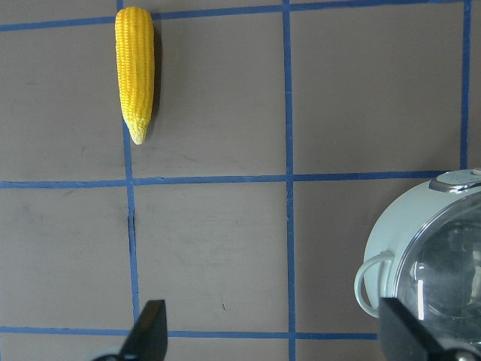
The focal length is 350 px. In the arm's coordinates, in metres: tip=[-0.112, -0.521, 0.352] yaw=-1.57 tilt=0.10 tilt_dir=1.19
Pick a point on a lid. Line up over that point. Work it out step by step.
Lid: pixel (438, 277)
Going straight down, the gripper lands at: (273, 204)
Error right in the image ≈ 0.205 m
Error up in the image ≈ -0.084 m
Image right, in the arm's axes = (cos(yaw), sin(yaw)) = (cos(-1.57), sin(-1.57)) = (0.001, -1.000)
Image up, in the arm's axes = (-sin(yaw), cos(yaw)) = (1.000, 0.001)
Move = error right * image right + error up * image up = 0.205 * (0.001, -1.000) + (-0.084) * (1.000, 0.001) = (-0.084, -0.205) m
Goal = tip + move = (-0.112, -0.521) + (-0.084, -0.205) = (-0.196, -0.726) m
Length of the move = sqrt((-0.084)^2 + (-0.205)^2) = 0.222 m
Already lined up (within 0.02 m)? 0.222 >= 0.02, so no
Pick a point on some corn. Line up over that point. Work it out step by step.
Corn: pixel (134, 26)
Going straight down, the gripper lands at: (273, 204)
Error right in the image ≈ -0.184 m
Error up in the image ≈ 0.244 m
Image right, in the arm's axes = (cos(yaw), sin(yaw)) = (cos(-1.57), sin(-1.57)) = (0.001, -1.000)
Image up, in the arm's axes = (-sin(yaw), cos(yaw)) = (1.000, 0.001)
Move = error right * image right + error up * image up = -0.184 * (0.001, -1.000) + 0.244 * (1.000, 0.001) = (0.244, 0.184) m
Goal = tip + move = (-0.112, -0.521) + (0.244, 0.184) = (0.132, -0.337) m
Length of the move = sqrt(0.244^2 + 0.184^2) = 0.306 m
Already lined up (within 0.02 m)? 0.306 >= 0.02, so no
